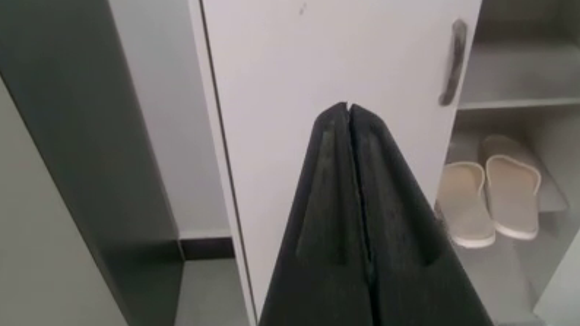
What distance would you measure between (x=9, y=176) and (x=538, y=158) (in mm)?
730

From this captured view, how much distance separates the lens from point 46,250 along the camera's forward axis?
610 mm

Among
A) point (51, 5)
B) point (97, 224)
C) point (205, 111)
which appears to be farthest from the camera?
point (205, 111)

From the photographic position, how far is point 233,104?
459mm

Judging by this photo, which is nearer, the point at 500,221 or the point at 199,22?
the point at 199,22

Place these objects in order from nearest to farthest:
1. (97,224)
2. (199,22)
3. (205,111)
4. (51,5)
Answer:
(199,22) < (51,5) < (97,224) < (205,111)

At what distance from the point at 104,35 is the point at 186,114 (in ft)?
0.638

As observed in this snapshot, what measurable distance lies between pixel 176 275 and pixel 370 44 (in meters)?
0.717

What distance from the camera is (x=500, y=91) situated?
1.894ft

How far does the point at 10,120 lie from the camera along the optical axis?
0.466m

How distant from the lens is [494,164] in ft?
2.354

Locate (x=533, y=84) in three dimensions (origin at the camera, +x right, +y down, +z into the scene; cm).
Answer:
(30.2, -9.8, 58.5)

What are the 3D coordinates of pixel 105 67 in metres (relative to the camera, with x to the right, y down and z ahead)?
(-0.246, -0.128, 0.655)

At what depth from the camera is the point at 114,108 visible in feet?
2.242

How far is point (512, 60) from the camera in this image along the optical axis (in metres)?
0.622

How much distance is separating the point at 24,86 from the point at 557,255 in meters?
0.712

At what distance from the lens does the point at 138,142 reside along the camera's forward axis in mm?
776

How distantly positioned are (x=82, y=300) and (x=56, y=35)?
1.212 ft

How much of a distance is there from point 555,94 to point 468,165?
178 millimetres

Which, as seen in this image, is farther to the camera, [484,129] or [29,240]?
[484,129]

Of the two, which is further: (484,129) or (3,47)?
(484,129)

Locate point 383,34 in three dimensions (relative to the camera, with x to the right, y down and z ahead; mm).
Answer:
(81, -112, 414)

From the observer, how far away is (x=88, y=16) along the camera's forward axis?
0.598 meters
